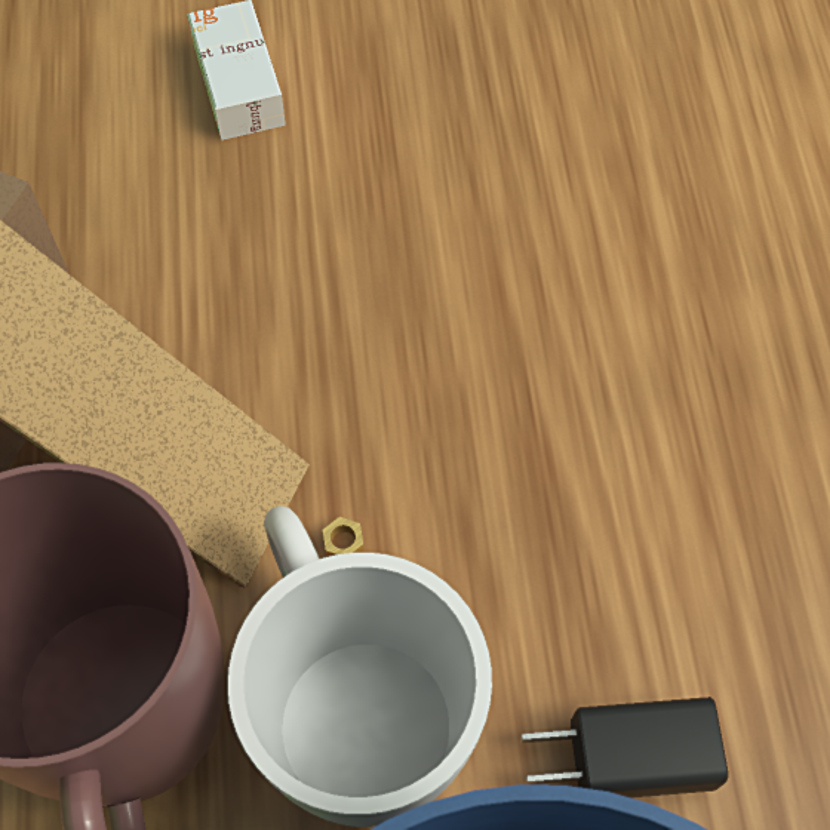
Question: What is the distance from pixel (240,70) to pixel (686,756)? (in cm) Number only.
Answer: 30

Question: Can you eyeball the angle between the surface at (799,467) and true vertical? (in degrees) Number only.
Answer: 90

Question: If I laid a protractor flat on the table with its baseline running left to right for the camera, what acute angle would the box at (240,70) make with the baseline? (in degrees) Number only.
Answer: 73

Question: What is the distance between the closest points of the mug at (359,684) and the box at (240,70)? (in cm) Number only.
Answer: 18

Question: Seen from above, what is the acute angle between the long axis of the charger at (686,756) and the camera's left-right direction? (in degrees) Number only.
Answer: 5

